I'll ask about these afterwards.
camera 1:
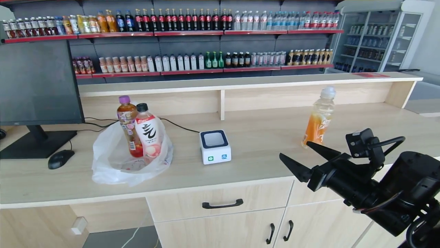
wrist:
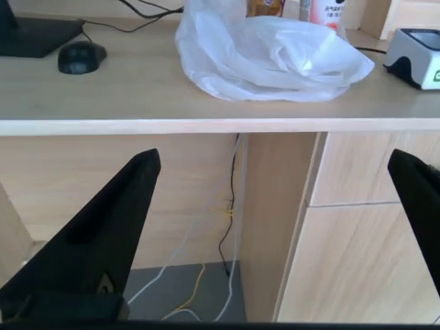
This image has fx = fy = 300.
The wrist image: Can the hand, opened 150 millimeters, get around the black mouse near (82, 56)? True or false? true
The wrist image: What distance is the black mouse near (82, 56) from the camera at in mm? 405 millimeters
